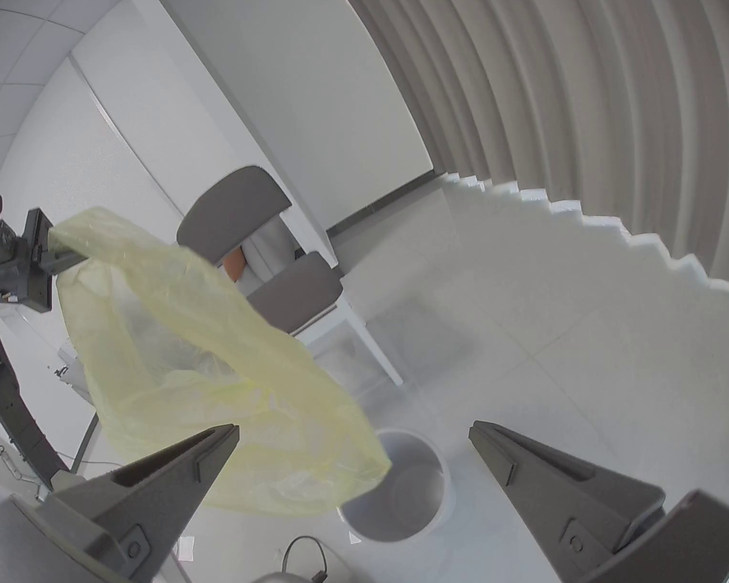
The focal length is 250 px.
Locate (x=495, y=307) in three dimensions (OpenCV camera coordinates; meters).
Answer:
(0.475, 0.053, 0.844)

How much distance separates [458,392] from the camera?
2.248 feet

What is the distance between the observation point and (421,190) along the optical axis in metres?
2.042

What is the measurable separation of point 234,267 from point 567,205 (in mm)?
1754

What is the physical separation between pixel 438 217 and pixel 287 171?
1.200 metres

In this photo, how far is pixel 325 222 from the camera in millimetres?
2086

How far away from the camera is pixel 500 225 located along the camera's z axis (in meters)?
1.176

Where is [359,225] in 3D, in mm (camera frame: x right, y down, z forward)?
(-36, -551, 2063)

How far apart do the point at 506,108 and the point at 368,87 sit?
1.144 m

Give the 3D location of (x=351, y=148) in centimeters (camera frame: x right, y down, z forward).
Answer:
(-9.6, -114.2, 183.5)

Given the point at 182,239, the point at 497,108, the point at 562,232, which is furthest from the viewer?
the point at 497,108

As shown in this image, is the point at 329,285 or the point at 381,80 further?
the point at 381,80

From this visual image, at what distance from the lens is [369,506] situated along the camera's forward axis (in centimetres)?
45.7

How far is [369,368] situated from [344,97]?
1.926 m

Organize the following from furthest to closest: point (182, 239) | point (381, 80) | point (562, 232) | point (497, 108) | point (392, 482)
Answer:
point (381, 80) → point (497, 108) → point (562, 232) → point (182, 239) → point (392, 482)

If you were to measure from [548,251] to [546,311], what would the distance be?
0.332 meters

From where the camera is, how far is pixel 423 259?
128.3 centimetres

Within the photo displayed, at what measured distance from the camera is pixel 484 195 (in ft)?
4.872

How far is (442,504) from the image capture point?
1.032 ft

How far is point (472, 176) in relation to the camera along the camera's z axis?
1.658m

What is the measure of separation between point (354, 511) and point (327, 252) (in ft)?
4.164

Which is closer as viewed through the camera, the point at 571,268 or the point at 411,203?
the point at 571,268

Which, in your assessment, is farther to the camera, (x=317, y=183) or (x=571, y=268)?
(x=317, y=183)
